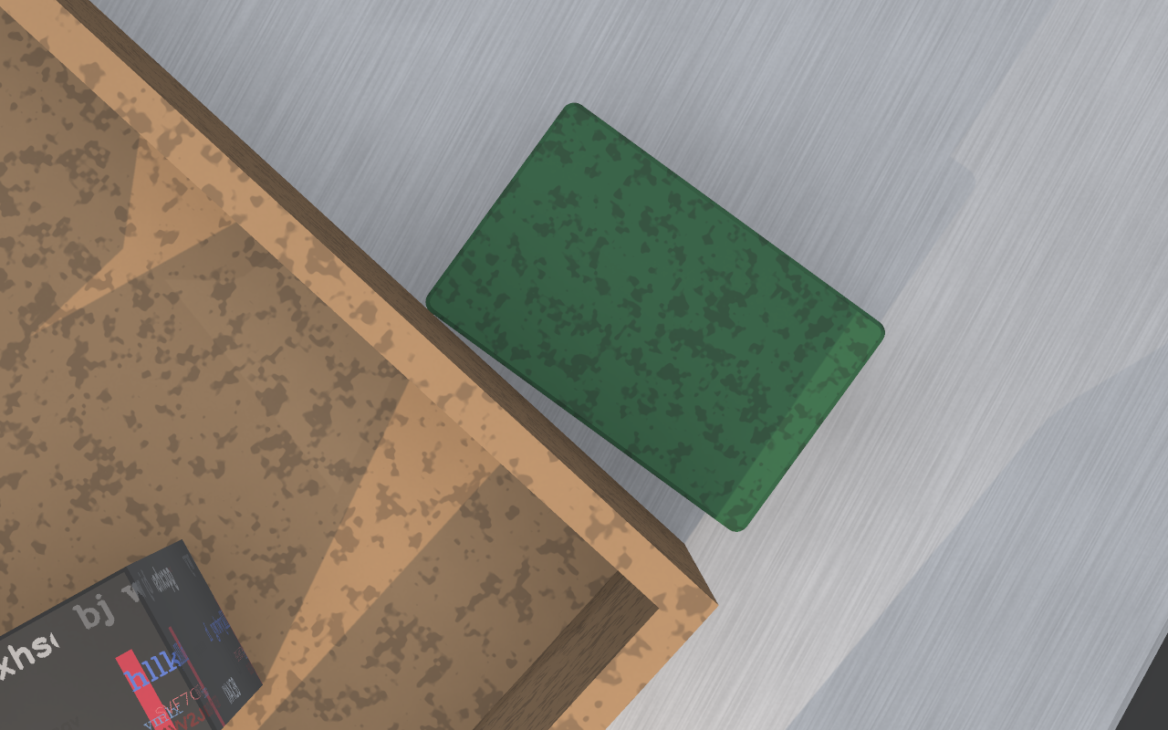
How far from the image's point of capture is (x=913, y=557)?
70.9 centimetres

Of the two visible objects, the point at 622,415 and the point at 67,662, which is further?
the point at 622,415

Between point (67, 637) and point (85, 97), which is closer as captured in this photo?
point (67, 637)

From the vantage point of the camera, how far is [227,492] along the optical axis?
70.6 cm

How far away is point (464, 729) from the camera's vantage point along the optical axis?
706 mm

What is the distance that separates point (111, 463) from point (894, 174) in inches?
7.48

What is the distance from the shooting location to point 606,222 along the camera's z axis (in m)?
0.671

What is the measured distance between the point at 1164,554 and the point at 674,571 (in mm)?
207

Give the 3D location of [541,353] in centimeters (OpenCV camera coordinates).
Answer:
(-0.9, -0.2, 67.1)

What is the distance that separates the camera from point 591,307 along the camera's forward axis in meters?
0.671

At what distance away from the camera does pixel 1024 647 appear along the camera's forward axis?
0.709m

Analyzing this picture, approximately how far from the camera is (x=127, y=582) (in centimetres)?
61.6

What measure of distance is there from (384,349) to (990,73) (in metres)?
0.222

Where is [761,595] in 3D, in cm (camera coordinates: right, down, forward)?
(4.1, 5.3, 70.9)

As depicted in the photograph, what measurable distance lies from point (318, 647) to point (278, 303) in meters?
0.079

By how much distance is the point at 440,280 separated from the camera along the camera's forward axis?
2.202ft
